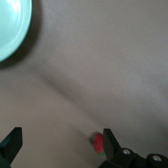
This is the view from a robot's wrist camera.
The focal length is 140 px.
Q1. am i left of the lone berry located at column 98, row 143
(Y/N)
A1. Y

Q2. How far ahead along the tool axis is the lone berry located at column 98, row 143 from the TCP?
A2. About 3.5 inches

